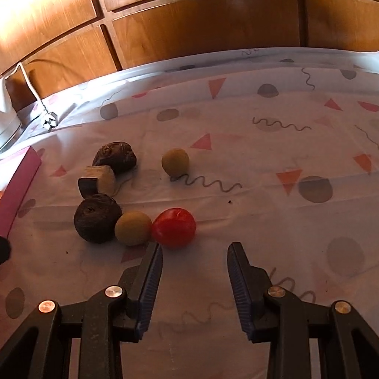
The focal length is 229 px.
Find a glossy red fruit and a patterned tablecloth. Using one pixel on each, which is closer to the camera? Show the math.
Glossy red fruit: pixel (174, 227), depth ≈ 15.0 cm
Patterned tablecloth: pixel (329, 158), depth ≈ 18.9 cm
Comparison: 15.0 < 18.9
Answer: glossy red fruit
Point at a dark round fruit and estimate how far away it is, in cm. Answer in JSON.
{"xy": [97, 213], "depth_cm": 17.0}
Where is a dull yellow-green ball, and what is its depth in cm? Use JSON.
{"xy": [132, 228], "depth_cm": 15.9}
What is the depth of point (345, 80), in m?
0.254
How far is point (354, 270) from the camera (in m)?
0.117
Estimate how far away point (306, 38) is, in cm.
34.8
